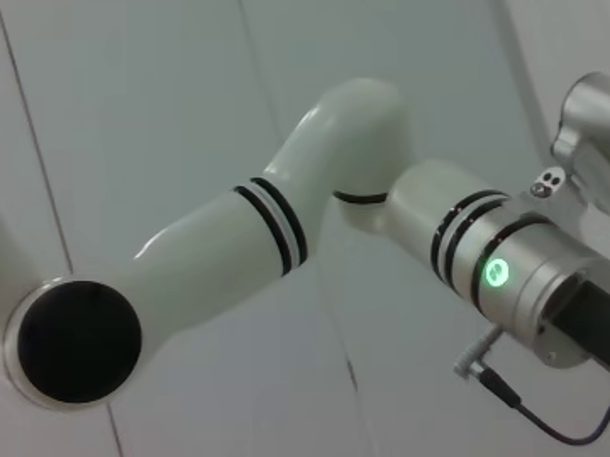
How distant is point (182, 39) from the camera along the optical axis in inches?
66.43

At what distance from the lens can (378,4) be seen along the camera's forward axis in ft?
5.502

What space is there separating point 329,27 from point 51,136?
0.496m

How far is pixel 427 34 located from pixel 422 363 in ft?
1.758

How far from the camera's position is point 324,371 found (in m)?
1.662

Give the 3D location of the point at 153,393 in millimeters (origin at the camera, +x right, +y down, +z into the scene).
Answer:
(-245, 266, 1672)

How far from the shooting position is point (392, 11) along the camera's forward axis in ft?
5.499

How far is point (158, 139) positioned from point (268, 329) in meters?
0.362

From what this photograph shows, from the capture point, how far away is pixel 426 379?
166.1cm

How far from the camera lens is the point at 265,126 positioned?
168.1cm

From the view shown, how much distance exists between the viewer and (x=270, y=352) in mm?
1664

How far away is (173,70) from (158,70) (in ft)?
0.084

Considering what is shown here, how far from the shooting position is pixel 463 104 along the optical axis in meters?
1.672

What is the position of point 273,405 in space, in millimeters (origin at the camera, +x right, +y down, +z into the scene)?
(-50, 284, 1664)

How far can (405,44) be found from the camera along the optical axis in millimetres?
1675

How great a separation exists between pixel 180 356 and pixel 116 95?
1.455 ft

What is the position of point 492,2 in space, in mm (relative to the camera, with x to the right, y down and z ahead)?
(308, -373, 1678)

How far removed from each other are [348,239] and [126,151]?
0.396 metres
